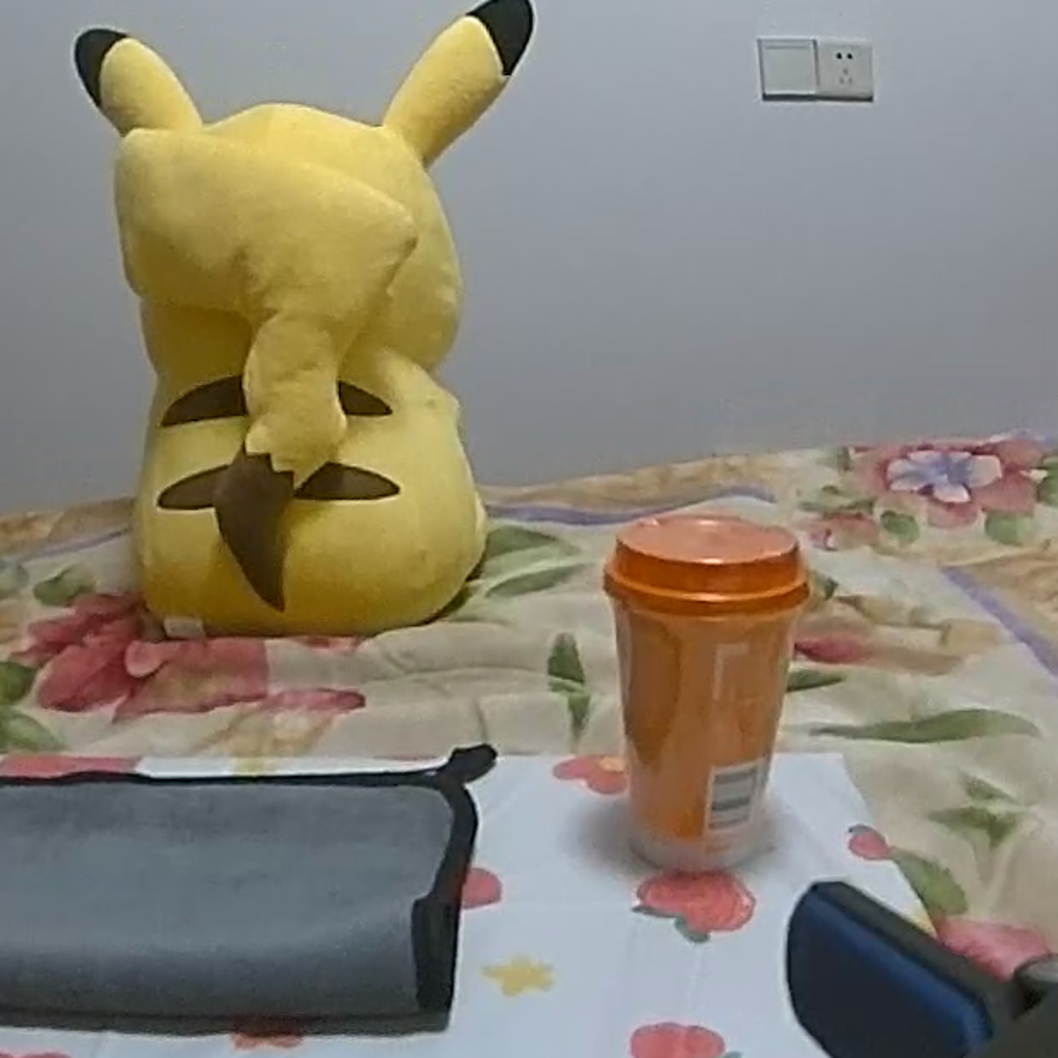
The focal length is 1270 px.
(1) Toward which side of the frame must the yellow plush toy be moved to get to the grey towel at (89, 892)? Select left or right.
A) right B) left
Solution: B)
(2) With respect to the orange cup, is the grey towel at (89, 892) on the right or the left as seen in the photo?
A) left B) right
Solution: A)
(3) Does the grey towel at (89, 892) need to move down or up in the image so that it reaches the orange cup?
A) up B) down
Solution: A)
(4) Does the orange cup measure wider than 4.4 cm?
A) No B) Yes
Solution: B)
(5) Taking the grey towel at (89, 892) as the starting point, is the yellow plush toy up or down in the frame?
A) down B) up
Solution: B)
(6) If the gripper picked up the yellow plush toy, would it bring it closer to the camera or farther from the camera to place it at the orange cup?
A) closer B) farther
Solution: A)
